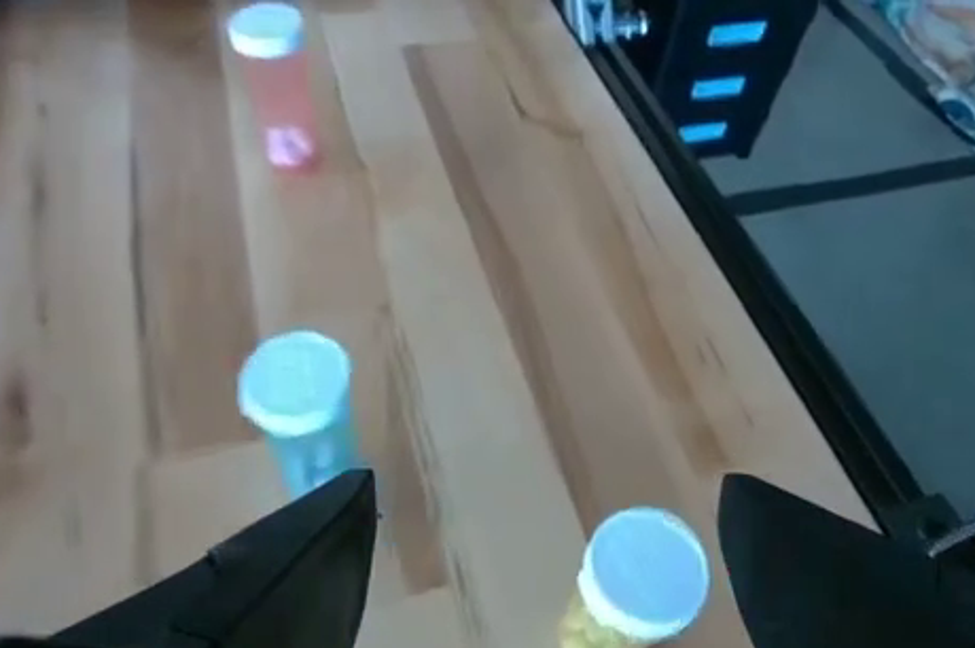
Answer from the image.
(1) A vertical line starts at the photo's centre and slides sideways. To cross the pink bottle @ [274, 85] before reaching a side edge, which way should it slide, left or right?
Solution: left
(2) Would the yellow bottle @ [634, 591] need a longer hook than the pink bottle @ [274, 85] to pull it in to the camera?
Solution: no
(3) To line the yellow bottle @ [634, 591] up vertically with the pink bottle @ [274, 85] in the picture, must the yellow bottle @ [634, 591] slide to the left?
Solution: yes
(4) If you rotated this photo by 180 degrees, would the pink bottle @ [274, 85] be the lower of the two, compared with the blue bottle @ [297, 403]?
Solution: yes
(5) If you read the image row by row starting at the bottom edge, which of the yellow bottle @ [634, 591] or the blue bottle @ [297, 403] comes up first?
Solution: the yellow bottle
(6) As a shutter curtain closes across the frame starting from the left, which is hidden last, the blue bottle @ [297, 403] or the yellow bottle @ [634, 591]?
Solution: the yellow bottle
